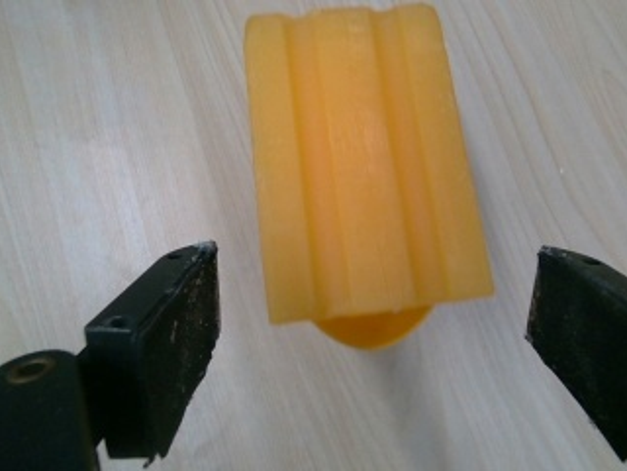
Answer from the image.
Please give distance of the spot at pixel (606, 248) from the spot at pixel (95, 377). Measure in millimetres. 241
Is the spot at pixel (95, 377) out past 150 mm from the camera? No
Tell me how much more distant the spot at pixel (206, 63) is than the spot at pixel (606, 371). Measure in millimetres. 167
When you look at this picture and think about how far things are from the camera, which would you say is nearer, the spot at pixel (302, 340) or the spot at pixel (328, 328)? spot at pixel (328, 328)
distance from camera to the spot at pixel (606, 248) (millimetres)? 216
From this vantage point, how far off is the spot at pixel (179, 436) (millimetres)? 200
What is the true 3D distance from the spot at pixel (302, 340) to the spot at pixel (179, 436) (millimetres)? 72
